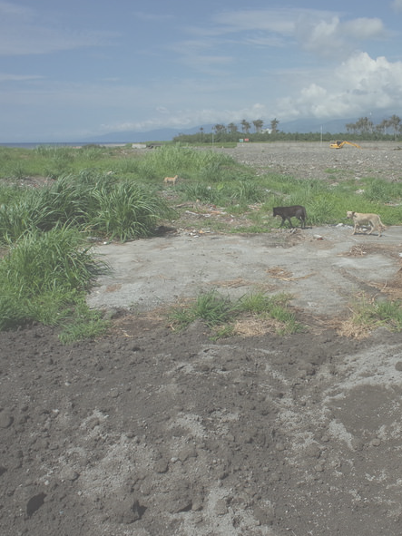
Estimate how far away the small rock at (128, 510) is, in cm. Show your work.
Edge pixels: (115, 510), (146, 510)
Actual size ~ 14.3 cm
Size in pixels = 146 - 115 = 31 px
Focal length ~ 520 px
Distance = focal length * actual size / size in pixels = 520 * 14.3 / 31 = 239.9 cm
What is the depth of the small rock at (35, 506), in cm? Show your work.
Edge pixels: (45, 494), (26, 515)
Actual size ~ 13.7 cm
Size in pixels = sqrt((45 - 26)**2 + (515 - 494)**2) = 28 px
Distance = focal length * actual size / size in pixels = 520 * 13.7 / 28 = 254.4 cm
